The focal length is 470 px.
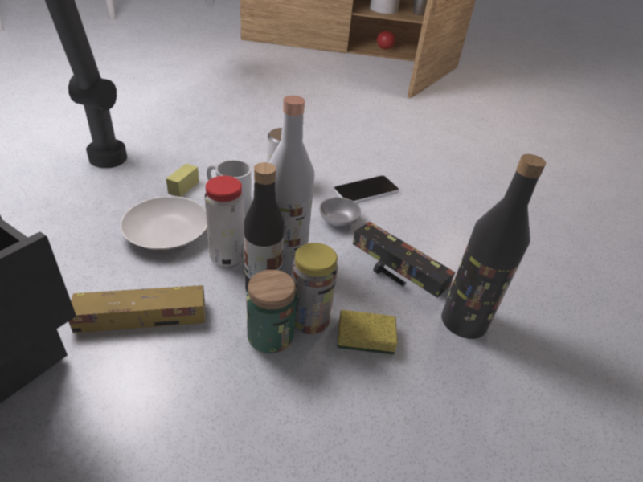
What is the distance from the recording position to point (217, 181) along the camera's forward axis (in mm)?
745

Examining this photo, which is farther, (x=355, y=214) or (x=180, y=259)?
(x=355, y=214)

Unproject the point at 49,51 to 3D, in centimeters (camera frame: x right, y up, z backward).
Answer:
(-86.4, 60.1, -149.5)

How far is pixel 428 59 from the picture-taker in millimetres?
1446

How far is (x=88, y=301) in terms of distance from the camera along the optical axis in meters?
0.68

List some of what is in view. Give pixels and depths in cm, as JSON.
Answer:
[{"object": "box", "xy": [182, 180], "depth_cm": 94.9}, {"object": "jar", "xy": [225, 220], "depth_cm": 74.8}, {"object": "bolt", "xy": [381, 268], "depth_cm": 82.8}]

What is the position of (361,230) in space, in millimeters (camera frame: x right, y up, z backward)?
(74, 20, -877)

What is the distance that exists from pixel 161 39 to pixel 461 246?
134.3 cm

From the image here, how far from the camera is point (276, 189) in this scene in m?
0.71

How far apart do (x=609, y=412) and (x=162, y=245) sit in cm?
74.9

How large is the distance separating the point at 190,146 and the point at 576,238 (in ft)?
2.89

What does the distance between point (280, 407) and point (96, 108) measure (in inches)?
27.83

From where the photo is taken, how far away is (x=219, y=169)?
0.92 meters

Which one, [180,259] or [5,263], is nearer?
[5,263]

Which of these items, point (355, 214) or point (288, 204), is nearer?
point (288, 204)

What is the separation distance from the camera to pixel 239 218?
762 millimetres

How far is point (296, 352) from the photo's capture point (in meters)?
0.69

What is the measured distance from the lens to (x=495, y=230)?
0.62 meters
